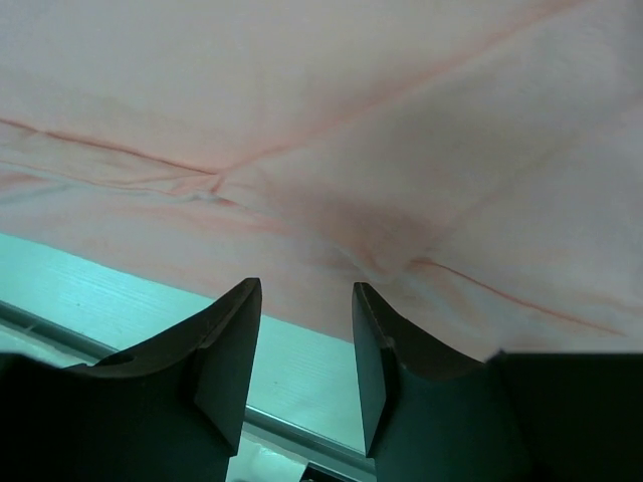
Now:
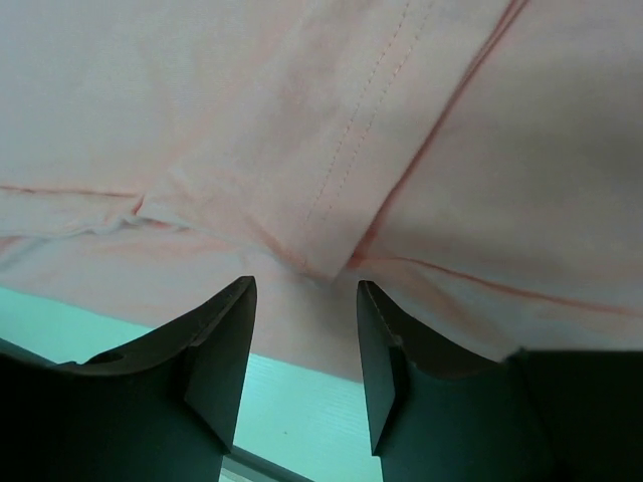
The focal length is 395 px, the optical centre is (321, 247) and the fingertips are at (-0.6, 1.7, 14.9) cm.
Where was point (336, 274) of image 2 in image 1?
[397, 274]
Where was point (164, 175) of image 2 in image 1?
[250, 165]
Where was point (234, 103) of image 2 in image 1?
[340, 123]
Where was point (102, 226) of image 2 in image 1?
[169, 195]
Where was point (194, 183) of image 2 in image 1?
[282, 179]
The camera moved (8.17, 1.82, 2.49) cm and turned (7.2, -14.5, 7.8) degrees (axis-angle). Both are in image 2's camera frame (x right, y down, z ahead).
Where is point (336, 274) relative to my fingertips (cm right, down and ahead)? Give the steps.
In image 1: (397, 274)
Lens distortion: small
Corrected for the turn = (397, 274) rotated by (-7.2, 14.5, -7.8) degrees = (518, 310)
Disparity in x = 518 − 336 = 182 px
Pixels from centre = 518 − 321 = 197 px
Depth = (focal length × move right − pixels from centre × move ahead) ÷ disparity = (395 × 8.17 − 197 × 2.49) ÷ 182 = (3227.15 − 490.53) ÷ 182 = 2736.62 ÷ 182 = 15.0 cm
Right of the camera = (x − centre x) × depth ÷ focal length = (336 − 321) × 15.0 ÷ 395 = 0.6 cm
Down from the camera = (y − centre y) × depth ÷ focal length = (274 − 247) × 15.0 ÷ 395 = 1.0 cm
Offset = (right, down, depth) − fingertips = (0.6, 1.0, 15.0) − (-0.6, 1.7, 14.9) = (1.2, -0.7, 0.1) cm
Between the fingers? maybe
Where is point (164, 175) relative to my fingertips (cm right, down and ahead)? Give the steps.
In image 1: (250, 165)
Lens distortion: small
Corrected for the turn = (250, 165) rotated by (-7.2, 14.5, -7.8) degrees = (344, 220)
Disparity in x = 344 − 164 = 180 px
Pixels from centre = 344 − 321 = 23 px
Depth = (focal length × move right − pixels from centre × move ahead) ÷ disparity = (395 × 8.17 − 23 × 2.49) ÷ 180 = (3227.15 − 57.27) ÷ 180 = 3169.88 ÷ 180 = 17.6 cm
Right of the camera = (x − centre x) × depth ÷ focal length = (164 − 321) × 17.6 ÷ 395 = -7.0 cm
Down from the camera = (y − centre y) × depth ÷ focal length = (175 − 247) × 17.6 ÷ 395 = -3.2 cm
Offset = (right, down, depth) − fingertips = (-7.0, -3.2, 17.6) − (-0.6, 1.7, 14.9) = (-6.4, -4.9, 2.7) cm
Between the fingers? no
